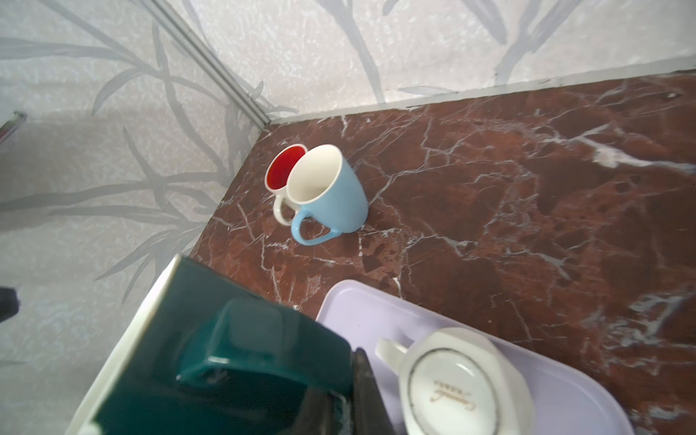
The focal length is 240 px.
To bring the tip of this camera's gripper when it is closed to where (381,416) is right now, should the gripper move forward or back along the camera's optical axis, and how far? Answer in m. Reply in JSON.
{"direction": "back", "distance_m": 0.033}

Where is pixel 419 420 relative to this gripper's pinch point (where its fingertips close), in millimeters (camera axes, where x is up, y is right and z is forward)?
(-55, 46, 43)

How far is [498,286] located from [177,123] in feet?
2.286

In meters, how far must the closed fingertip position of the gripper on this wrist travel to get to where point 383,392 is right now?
0.198

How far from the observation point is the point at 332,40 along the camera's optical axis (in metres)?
0.433

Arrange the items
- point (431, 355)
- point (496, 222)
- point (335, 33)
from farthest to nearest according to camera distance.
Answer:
point (335, 33) → point (496, 222) → point (431, 355)

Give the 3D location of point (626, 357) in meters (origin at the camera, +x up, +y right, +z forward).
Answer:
(-0.096, 0.215, 0.183)

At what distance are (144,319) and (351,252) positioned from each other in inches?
11.42

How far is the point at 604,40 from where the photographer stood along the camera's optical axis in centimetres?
28.5

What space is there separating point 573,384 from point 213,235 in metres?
0.608

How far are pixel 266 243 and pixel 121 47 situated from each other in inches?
18.70

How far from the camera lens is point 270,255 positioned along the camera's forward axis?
1.430ft

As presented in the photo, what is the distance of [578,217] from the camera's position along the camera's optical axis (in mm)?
236

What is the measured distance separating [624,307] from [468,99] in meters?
0.293

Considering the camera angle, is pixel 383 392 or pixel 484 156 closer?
pixel 383 392

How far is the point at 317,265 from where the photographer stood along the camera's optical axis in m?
0.372

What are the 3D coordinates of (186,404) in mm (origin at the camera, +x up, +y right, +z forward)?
(-50, -44, 70)

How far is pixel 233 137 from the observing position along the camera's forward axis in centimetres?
68.5

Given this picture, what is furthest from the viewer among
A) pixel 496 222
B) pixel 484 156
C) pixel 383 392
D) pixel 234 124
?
pixel 234 124

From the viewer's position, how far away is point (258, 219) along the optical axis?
50.4 cm

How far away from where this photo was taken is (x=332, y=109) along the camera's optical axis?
579mm

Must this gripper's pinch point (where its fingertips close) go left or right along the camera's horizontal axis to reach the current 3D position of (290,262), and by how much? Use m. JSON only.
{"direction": "left", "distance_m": 0.079}

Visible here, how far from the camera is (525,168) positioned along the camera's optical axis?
280 millimetres

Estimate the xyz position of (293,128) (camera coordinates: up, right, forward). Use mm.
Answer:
(208, -113, 600)

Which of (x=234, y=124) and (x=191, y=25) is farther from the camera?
(x=234, y=124)

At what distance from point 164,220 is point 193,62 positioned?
1.184 ft

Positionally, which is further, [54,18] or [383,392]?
[54,18]
